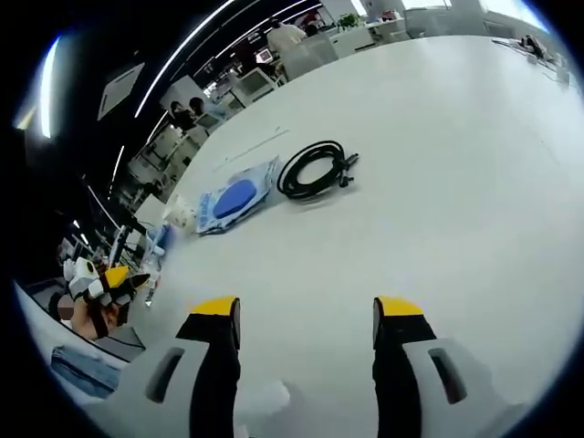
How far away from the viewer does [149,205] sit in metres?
1.713

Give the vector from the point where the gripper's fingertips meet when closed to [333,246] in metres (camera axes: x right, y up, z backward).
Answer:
(0.020, 0.019, -0.070)

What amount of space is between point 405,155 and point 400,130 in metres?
0.057

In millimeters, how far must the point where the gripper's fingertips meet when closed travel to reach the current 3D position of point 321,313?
52

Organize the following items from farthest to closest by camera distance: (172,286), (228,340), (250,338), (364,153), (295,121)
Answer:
(295,121)
(172,286)
(364,153)
(250,338)
(228,340)

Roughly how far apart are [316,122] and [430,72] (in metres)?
0.319

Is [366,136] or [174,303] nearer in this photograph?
[366,136]

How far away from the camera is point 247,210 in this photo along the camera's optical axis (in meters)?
0.301

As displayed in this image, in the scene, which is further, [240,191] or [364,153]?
[240,191]

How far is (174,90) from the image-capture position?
3603 millimetres

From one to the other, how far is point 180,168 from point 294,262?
5.081m

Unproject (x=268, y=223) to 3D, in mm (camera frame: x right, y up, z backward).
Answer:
(-49, -15, -273)

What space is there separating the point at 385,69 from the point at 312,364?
634 millimetres

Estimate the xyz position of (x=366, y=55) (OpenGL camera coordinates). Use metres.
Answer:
(0.260, 0.647, -0.564)

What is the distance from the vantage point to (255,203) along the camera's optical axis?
0.291 m

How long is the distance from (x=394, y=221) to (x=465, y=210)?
0.254 feet

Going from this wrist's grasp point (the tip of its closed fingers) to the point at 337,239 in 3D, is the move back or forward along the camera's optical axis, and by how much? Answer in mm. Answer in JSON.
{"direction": "forward", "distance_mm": 73}

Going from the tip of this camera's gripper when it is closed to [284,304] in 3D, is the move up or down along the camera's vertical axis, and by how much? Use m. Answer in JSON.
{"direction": "down", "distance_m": 0.042}

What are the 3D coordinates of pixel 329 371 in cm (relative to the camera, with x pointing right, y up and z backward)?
(2.3, -13.8, -12.3)

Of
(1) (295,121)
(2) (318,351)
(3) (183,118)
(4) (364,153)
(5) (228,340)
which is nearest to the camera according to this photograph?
(5) (228,340)

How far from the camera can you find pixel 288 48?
1164 mm

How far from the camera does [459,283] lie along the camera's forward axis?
0.362 ft

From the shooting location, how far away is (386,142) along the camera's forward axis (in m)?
0.240

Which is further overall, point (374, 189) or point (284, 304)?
point (374, 189)

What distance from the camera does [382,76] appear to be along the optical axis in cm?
37.3

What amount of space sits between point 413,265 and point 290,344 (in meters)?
0.137

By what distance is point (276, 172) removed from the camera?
0.343 metres
